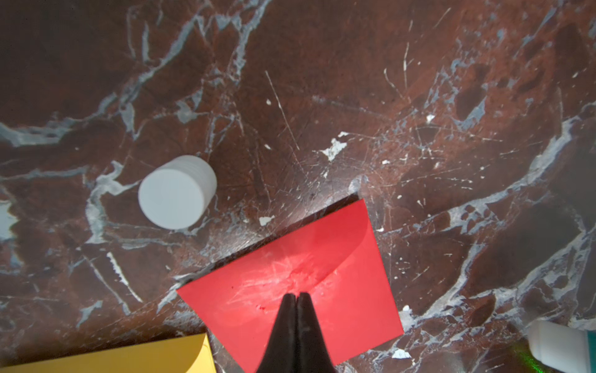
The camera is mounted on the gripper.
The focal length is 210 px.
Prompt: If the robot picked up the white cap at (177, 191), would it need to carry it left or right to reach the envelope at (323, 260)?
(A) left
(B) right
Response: (B)

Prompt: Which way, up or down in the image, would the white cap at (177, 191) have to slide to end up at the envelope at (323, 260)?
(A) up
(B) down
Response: (B)

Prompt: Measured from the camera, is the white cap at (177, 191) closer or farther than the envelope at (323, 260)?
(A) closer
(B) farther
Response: (A)

